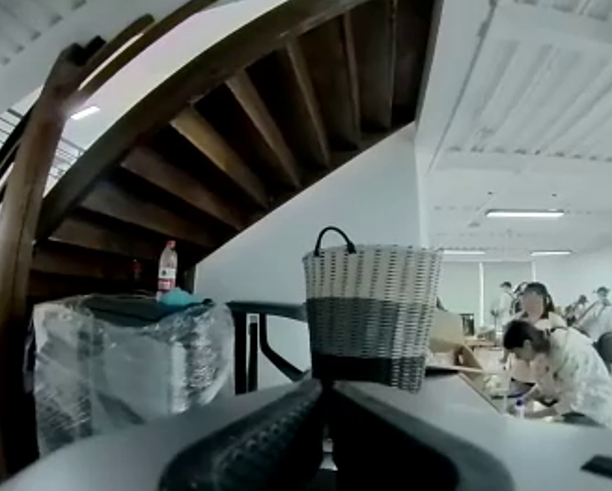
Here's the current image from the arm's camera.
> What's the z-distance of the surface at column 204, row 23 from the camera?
103.5 cm
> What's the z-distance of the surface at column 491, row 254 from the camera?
368.5 cm
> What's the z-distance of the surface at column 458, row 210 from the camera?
340.0 cm
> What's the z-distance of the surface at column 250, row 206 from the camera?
216.5 cm
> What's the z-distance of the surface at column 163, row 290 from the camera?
96.6 cm
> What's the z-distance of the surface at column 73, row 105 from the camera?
108.7 cm
